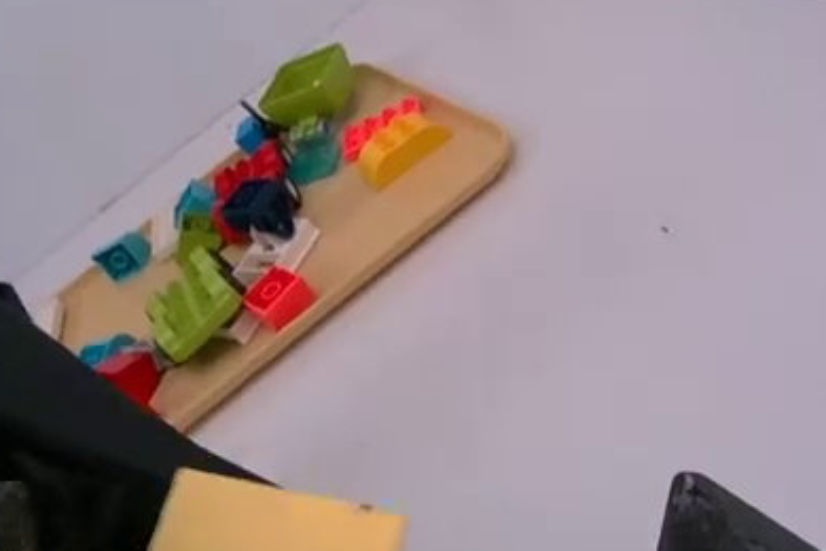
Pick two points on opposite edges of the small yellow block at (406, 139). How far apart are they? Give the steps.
True size: about 5.8 cm
Opposite edges: (362, 173), (432, 121)
Size in pixels = sqrt((432 - 362)^2 + (173 - 121)^2) = 87 px
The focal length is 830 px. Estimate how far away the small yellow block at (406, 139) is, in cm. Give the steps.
Depth = focal length * true size / size in pixels = 830 * 5.8 / 87 = 55.3 cm
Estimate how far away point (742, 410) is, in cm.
30.9
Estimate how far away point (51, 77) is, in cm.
73.6
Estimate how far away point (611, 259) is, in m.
0.40
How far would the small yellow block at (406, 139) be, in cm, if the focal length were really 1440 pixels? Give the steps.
Depth = focal length * true size / size in pixels = 1440 * 5.8 / 87 = 96.0 cm
